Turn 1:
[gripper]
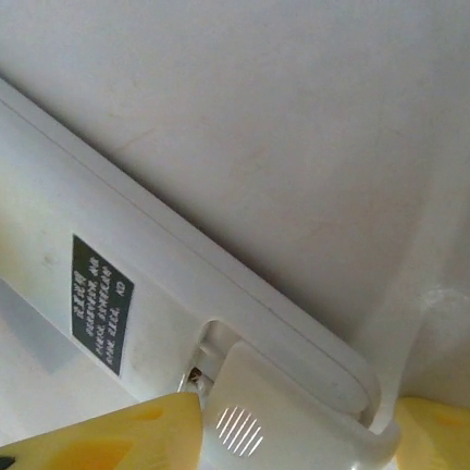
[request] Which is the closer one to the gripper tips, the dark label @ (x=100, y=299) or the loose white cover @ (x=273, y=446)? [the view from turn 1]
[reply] the loose white cover
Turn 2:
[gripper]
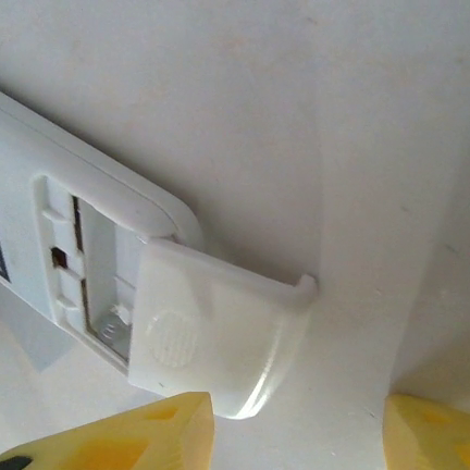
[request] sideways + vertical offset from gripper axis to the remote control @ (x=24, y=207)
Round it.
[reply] 0.06m left, then 0.04m up
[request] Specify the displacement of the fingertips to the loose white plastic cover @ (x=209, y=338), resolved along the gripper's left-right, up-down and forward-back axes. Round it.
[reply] 0.02m left, then 0.02m up, then 0.00m back
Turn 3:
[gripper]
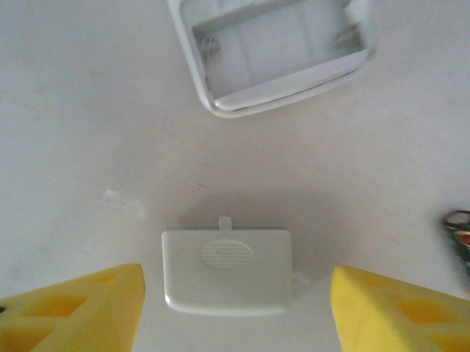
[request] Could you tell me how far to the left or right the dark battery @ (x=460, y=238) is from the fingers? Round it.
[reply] 0.07m right
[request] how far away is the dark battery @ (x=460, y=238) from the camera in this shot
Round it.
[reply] 0.10m
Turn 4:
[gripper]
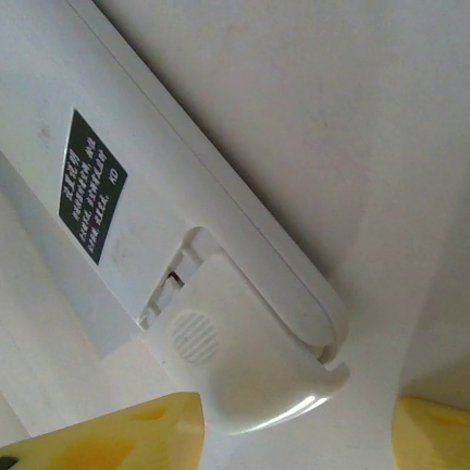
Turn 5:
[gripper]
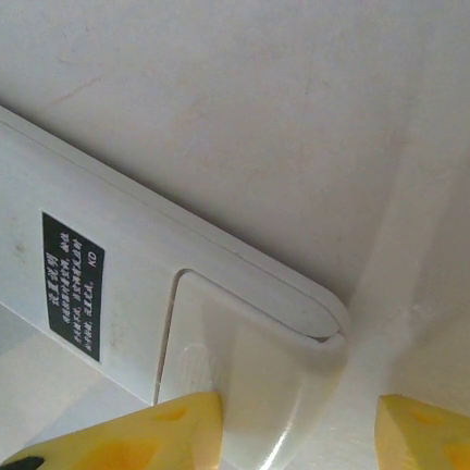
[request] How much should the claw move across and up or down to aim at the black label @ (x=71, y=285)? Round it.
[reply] 0.05m left, then 0.02m up
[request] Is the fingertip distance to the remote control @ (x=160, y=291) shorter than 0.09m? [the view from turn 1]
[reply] yes
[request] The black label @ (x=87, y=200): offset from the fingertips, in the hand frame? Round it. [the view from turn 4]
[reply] 0.05m left, then 0.04m up, then 0.02m forward
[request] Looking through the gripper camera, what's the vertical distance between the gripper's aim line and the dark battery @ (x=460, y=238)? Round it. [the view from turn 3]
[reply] 0.01m up
